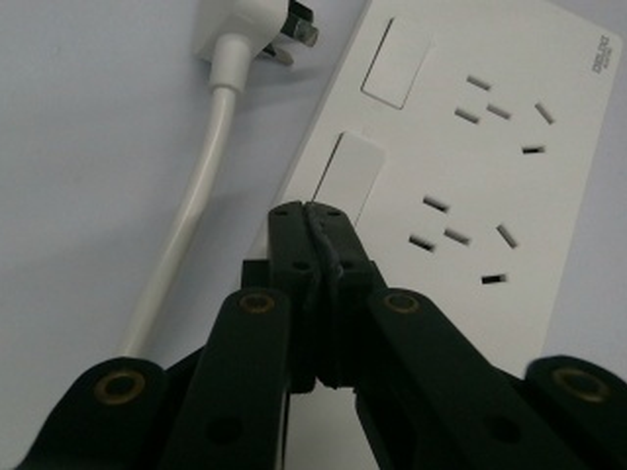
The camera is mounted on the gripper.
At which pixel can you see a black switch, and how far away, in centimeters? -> I can't answer that: there isn't a black switch in the photo.
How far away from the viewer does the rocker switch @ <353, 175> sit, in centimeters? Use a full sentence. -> The rocker switch @ <353, 175> has a depth from the camera of 12.2 cm.
